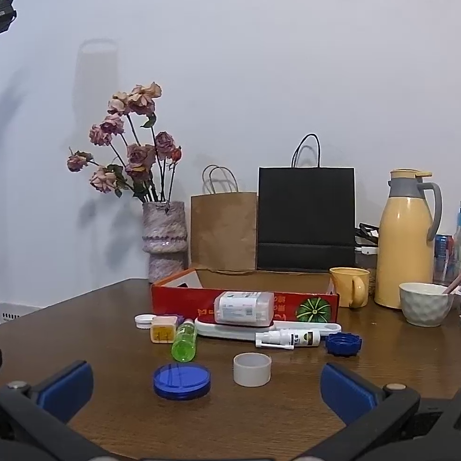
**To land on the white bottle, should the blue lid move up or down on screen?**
up

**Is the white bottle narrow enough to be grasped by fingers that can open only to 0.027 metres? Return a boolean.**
false

